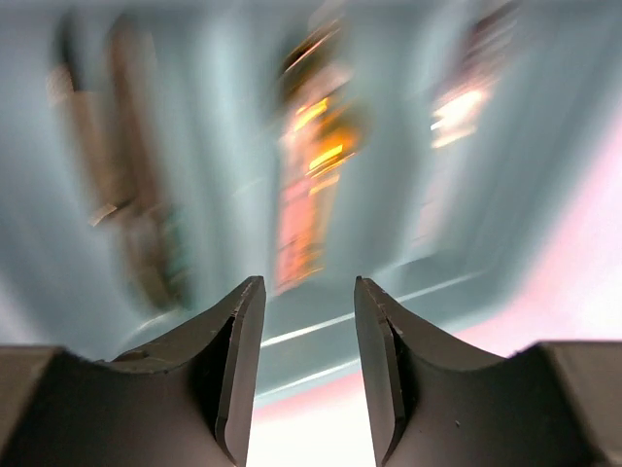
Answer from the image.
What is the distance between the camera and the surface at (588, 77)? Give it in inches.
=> 9.8 inches
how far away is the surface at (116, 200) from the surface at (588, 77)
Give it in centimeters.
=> 31.4 centimeters
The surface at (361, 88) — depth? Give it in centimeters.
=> 23.8 centimeters
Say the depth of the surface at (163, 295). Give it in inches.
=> 11.7 inches
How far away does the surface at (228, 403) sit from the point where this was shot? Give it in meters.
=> 0.084 meters
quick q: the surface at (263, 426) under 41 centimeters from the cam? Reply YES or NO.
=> YES
